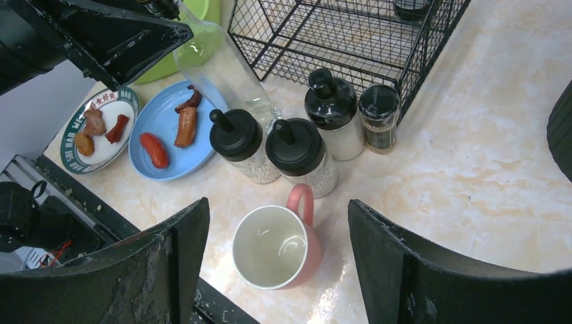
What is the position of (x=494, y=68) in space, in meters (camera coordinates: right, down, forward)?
(0.279, -0.128, 0.386)

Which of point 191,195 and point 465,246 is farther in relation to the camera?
point 191,195

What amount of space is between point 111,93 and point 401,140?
589mm

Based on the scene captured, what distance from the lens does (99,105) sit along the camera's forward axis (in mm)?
628

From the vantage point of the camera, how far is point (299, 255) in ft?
1.22

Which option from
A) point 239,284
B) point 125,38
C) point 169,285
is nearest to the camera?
point 169,285

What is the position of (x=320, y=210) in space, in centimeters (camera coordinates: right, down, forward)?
(4.6, 6.2, 38.9)

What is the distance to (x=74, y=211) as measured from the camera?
21.45 inches

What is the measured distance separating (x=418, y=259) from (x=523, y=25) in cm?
48.3

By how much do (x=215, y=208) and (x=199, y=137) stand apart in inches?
5.34

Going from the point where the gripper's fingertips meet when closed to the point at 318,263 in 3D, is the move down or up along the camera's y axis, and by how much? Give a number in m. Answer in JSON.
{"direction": "down", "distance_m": 0.087}

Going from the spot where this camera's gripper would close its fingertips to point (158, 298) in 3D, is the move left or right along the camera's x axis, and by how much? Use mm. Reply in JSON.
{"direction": "left", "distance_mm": 35}

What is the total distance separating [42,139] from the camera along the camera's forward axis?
0.71 m

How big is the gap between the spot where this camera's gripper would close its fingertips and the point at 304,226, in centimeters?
14.0

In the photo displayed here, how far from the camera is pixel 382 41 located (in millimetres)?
459

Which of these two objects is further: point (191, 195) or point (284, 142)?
point (191, 195)

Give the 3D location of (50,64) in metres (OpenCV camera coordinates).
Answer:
(-0.206, -0.087, 0.252)

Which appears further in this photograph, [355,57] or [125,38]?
[355,57]

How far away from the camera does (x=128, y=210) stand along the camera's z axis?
50.2 cm

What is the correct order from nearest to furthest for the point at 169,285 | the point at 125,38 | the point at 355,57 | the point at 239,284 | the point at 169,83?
the point at 169,285, the point at 125,38, the point at 239,284, the point at 355,57, the point at 169,83

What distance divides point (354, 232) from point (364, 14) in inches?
18.40

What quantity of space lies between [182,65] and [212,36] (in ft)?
0.15

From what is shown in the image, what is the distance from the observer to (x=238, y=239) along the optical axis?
303 mm

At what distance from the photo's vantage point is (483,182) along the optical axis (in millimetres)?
337

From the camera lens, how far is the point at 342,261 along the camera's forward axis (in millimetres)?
356

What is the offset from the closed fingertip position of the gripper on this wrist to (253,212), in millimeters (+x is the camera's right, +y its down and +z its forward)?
(-30, 30, 155)

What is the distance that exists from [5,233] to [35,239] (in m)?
0.06
